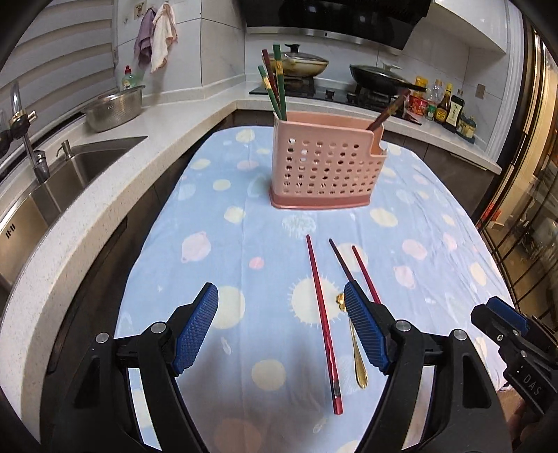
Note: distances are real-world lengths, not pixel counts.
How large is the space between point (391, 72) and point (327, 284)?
1.059 metres

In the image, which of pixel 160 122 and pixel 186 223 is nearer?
pixel 186 223

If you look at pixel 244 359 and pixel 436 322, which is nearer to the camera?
pixel 244 359

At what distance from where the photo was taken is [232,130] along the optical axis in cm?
55.6

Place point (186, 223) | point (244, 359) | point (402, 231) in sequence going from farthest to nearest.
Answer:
point (402, 231)
point (186, 223)
point (244, 359)

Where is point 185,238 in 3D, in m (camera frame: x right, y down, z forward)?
(-0.136, 0.018, 0.290)

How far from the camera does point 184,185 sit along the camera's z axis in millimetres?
377

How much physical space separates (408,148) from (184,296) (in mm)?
911

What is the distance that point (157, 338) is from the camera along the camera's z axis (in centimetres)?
6.6

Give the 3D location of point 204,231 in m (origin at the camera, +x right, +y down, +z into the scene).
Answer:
(-0.111, 0.007, 0.303)

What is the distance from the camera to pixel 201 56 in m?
0.579

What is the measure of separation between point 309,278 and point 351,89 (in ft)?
4.136

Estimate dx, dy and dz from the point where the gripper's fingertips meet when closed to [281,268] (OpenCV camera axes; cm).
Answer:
(0.2, 1.9, 14.0)

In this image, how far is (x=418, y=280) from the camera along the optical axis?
263 millimetres

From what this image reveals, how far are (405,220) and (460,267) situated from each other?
0.145m

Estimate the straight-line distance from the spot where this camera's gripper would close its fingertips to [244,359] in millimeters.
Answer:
121

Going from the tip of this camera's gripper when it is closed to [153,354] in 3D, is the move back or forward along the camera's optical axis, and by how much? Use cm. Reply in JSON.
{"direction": "back", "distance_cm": 7.2}

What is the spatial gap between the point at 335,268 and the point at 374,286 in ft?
0.191

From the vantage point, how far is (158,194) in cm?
39.1

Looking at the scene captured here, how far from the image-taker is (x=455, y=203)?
0.427 metres

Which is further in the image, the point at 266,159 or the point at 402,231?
the point at 266,159

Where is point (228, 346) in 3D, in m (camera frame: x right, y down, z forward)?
(-0.053, 0.126, 0.194)

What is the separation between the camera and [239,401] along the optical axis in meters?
0.153

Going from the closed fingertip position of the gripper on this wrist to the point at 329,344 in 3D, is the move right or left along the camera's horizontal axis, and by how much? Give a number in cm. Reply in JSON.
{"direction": "right", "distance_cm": 5.4}

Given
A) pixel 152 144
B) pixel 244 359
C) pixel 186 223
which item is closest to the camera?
pixel 244 359

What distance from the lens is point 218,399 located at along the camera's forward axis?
0.152 metres

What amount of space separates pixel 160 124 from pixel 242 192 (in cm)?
38.1
